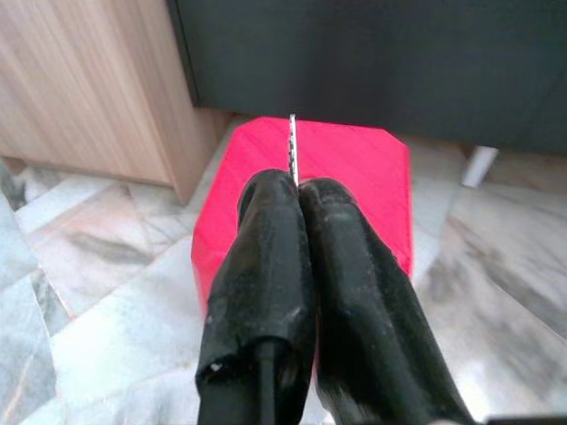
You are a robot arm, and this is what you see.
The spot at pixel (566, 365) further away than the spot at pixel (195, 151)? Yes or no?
no
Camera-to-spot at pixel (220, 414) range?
2.4 in
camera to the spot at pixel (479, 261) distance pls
35.5 in
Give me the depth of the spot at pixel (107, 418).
28.1 in
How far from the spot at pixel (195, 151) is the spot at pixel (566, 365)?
38.2 in
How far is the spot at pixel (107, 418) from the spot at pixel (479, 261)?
34.6 in
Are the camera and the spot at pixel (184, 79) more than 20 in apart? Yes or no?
yes
